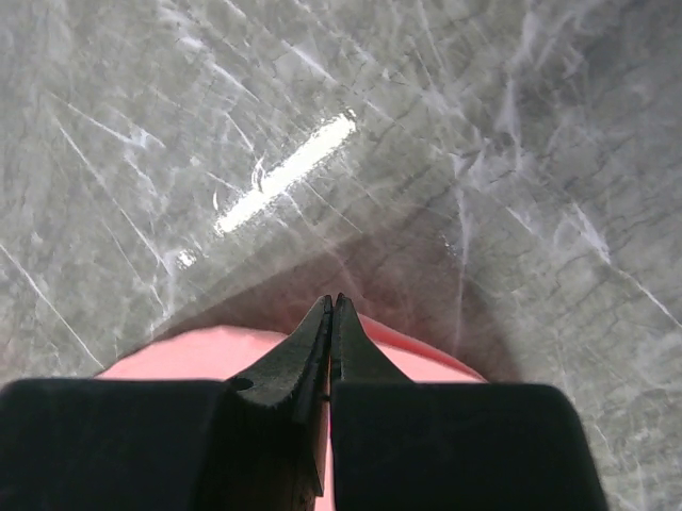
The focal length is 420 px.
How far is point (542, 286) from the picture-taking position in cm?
19.1

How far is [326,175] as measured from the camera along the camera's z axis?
19.3 cm

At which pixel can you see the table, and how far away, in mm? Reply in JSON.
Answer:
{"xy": [533, 160], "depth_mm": 166}

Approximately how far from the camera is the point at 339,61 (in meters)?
0.167

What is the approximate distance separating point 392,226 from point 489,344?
8.1cm

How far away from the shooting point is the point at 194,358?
0.912 ft

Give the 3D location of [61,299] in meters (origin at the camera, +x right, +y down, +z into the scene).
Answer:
(-0.201, 0.032, 0.289)

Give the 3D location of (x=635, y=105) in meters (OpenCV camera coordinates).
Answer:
(0.103, -0.053, 0.148)

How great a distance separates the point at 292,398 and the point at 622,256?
168 millimetres

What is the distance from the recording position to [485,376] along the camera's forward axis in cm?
22.5

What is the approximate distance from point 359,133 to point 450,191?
1.82 inches

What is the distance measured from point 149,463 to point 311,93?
16.8cm

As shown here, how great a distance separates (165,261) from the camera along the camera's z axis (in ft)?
0.804

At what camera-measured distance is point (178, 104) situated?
19.5cm

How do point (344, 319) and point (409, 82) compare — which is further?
point (409, 82)

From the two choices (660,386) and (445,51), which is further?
(660,386)

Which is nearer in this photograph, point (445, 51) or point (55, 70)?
point (445, 51)

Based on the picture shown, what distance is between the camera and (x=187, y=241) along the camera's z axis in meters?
0.233
